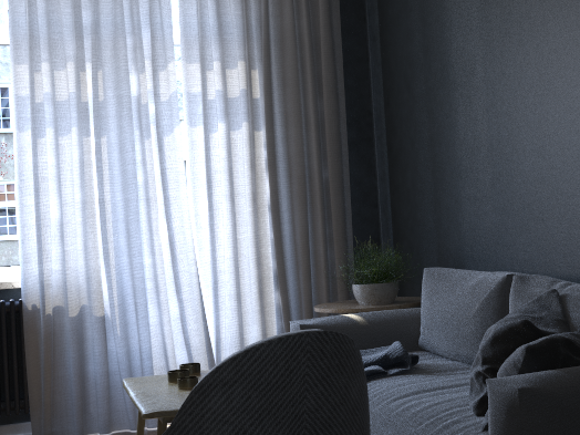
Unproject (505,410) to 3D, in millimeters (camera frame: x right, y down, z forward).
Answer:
(553, 496, 2499)

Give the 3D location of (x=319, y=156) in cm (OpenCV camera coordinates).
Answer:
(17, -35, 566)

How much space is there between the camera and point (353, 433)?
7.27ft

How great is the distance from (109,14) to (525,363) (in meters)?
3.56

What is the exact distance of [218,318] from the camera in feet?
18.1

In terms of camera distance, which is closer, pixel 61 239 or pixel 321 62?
pixel 61 239

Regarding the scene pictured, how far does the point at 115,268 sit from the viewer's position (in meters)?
5.38

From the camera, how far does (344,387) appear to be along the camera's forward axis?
2.17 metres

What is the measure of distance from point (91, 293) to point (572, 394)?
11.1 feet

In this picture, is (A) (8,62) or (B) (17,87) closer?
(B) (17,87)

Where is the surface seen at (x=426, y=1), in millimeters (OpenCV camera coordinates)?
(716, -1135, 5084)

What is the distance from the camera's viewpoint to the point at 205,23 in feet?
18.1

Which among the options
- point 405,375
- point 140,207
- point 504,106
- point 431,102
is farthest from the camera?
point 140,207

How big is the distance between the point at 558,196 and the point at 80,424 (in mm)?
2841

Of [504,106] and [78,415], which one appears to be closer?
[504,106]

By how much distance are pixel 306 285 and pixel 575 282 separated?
6.91 ft

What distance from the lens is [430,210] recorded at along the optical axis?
5219mm

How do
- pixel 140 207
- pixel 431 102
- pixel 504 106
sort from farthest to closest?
pixel 140 207 → pixel 431 102 → pixel 504 106

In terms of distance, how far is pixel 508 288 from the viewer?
3738 mm

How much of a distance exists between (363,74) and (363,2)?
0.45 m

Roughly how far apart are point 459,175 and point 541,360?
2.23 metres

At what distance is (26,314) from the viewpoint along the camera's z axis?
532 cm

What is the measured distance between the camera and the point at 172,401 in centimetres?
293
